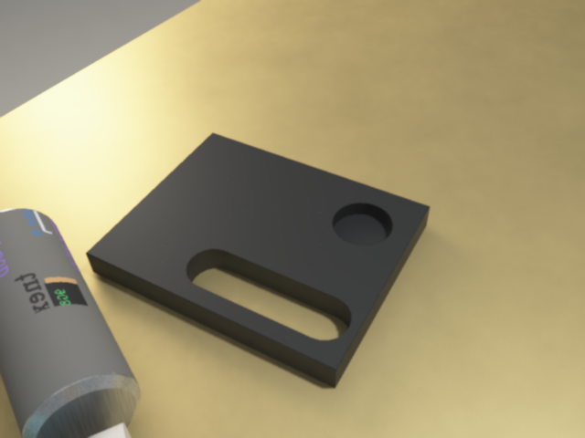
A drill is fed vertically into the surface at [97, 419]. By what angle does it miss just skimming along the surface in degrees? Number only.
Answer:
0
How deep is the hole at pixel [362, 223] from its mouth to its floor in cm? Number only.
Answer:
1
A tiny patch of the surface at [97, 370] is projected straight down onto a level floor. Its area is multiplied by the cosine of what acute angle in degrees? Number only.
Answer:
30
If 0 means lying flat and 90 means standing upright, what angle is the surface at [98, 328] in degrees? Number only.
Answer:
55
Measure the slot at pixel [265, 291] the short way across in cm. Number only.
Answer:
3
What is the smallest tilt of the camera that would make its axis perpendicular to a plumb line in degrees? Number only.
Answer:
45
